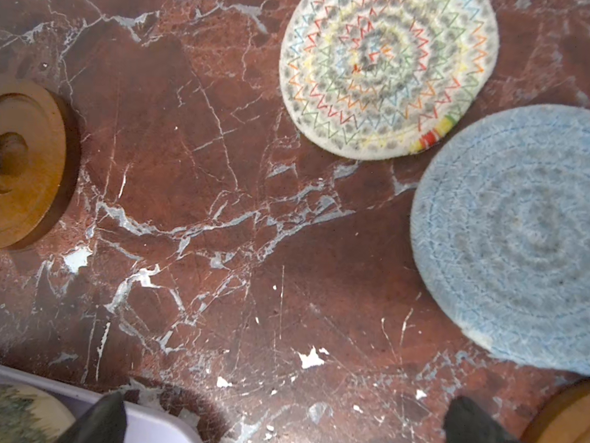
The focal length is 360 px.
[request] Relative to the gripper, how far over to the left or right is the grey-blue coaster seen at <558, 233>, in cm?
[reply] That's 12 cm to the right.
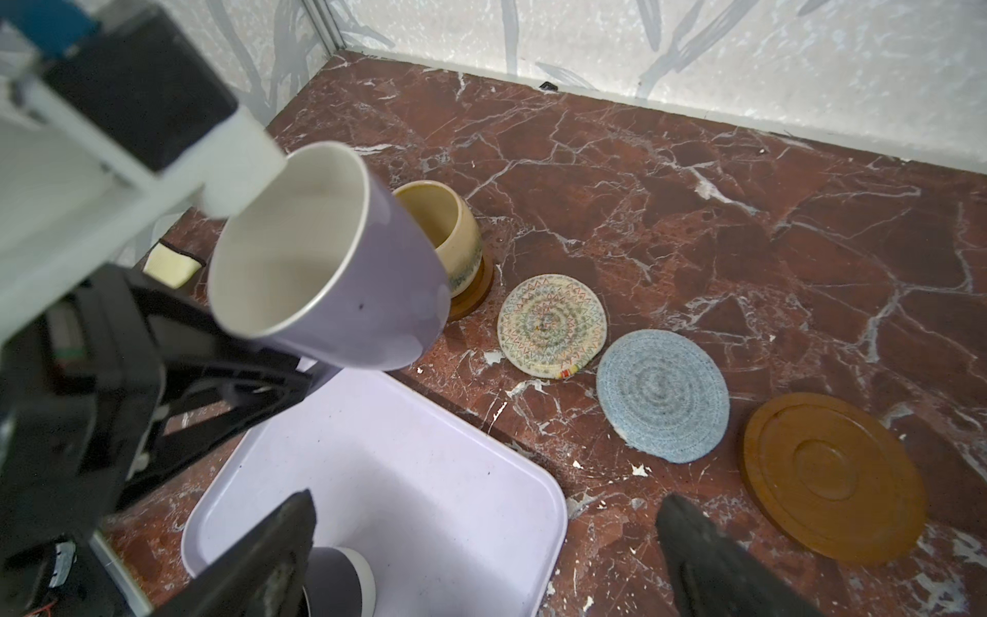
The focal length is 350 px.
[request] Relative to the gripper, how far over to the left or right is the brown wooden coaster seen at <830, 474>, in cm?
[reply] That's 26 cm to the right.
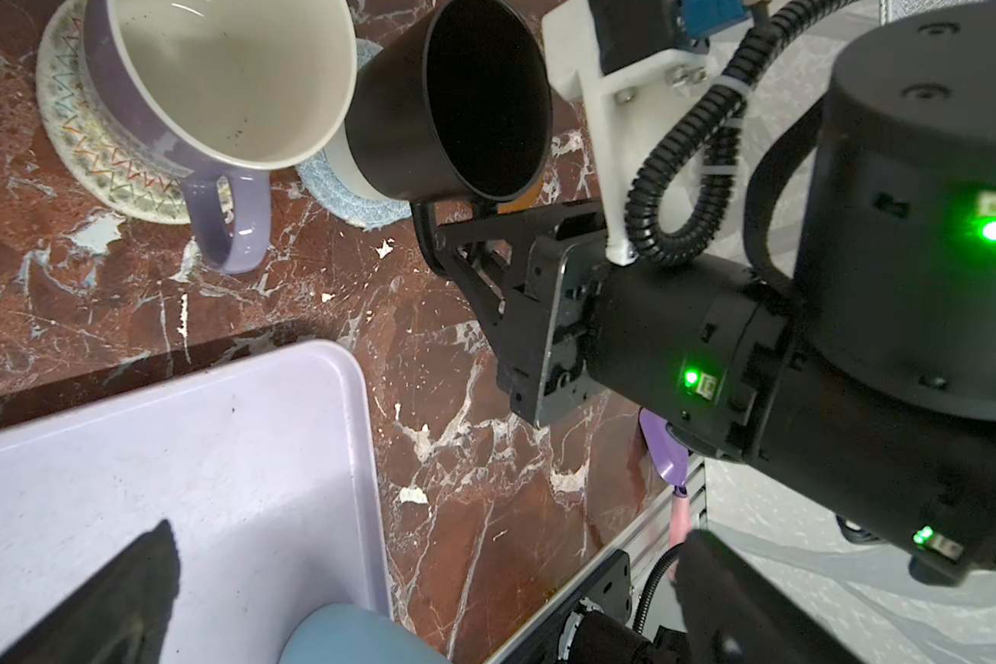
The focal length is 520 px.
[request] Relative to the gripper, how far over to the left or right is the black cup, in cm?
[reply] That's 2 cm to the right.
